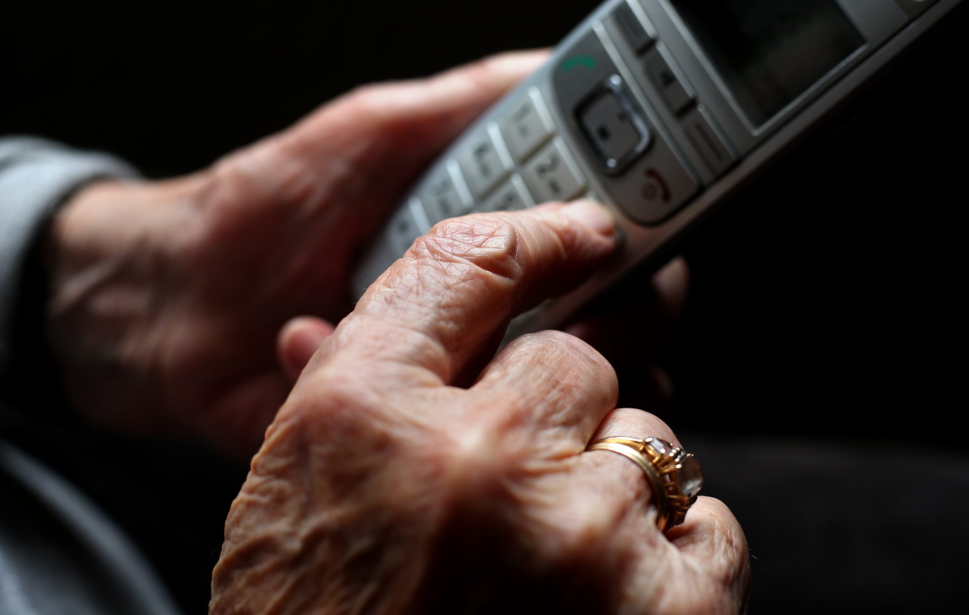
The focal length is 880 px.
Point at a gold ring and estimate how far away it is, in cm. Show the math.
Location: (661, 473)
Opposite edges: (625, 437), (692, 504)
Span in pixels = √((692 − 625)² + (504 − 437)²) = 95 px
Real span ≈ 1.5 cm
Distance from the camera = focal length × real span ÷ span in pixels = 880 × 1.5 ÷ 95 = 13.9 cm
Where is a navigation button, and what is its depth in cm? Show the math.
Location: (614, 126)
Opposite edges: (604, 81), (624, 168)
Span in pixels = √((624 − 604)² + (168 − 81)²) = 89 px
Real span ≈ 1.9 cm
Distance from the camera = focal length × real span ÷ span in pixels = 880 × 1.9 ÷ 89 = 18.8 cm
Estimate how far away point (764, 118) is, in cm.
16.7
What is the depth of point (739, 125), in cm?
16.8
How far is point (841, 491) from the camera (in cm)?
23.8
